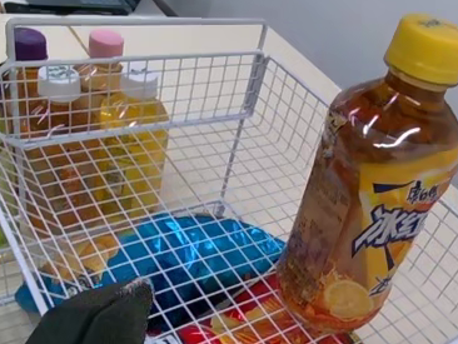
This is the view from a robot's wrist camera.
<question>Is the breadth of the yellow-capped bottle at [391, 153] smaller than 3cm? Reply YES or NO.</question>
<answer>NO.</answer>
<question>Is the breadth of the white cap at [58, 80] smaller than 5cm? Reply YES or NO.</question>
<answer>YES.</answer>
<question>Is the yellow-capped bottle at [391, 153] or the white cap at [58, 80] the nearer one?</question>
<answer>Pretty sure it's the yellow-capped bottle.</answer>
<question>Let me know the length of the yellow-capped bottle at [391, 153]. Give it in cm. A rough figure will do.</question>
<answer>Around 16cm long.</answer>
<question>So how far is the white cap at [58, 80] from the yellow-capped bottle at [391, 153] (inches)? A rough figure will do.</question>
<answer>Best guess: 10in.</answer>
